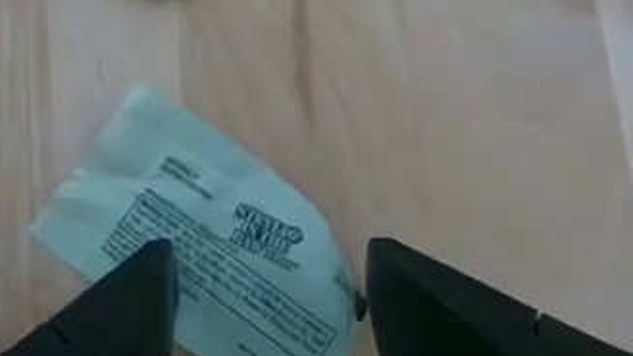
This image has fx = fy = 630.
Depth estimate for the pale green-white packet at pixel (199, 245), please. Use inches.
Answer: 4.2
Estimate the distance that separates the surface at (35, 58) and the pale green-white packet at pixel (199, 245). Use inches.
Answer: 1.8
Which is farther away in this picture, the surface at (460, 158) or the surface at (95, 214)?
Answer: surface at (460, 158)
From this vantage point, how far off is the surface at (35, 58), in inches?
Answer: 4.2
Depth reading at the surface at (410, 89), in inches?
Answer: 5.1
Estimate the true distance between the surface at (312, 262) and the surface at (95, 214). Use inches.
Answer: 1.5
